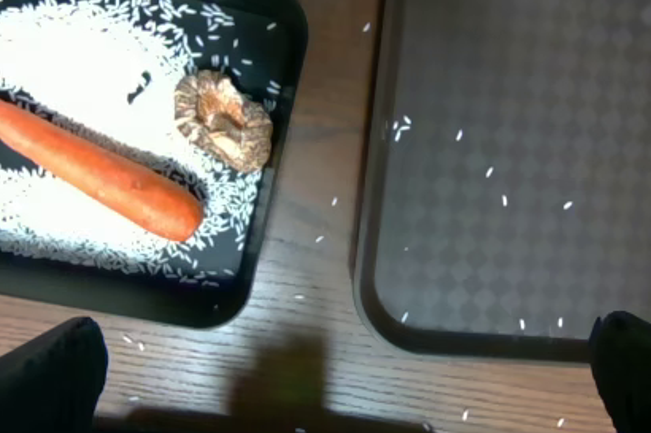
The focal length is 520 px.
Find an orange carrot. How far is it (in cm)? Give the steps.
Position in the image: (126, 184)
Endpoints: (72, 184), (94, 144)
Size in the image = √((94 - 72)² + (184 - 144)²) = 46 px
Physical size ≈ 2.5 cm
Distance from the camera = focal length · physical size / size in the image = 520 · 2.5 / 46 = 28.3 cm
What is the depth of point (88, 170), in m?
0.276
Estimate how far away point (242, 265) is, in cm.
30.9
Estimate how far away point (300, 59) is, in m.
0.305
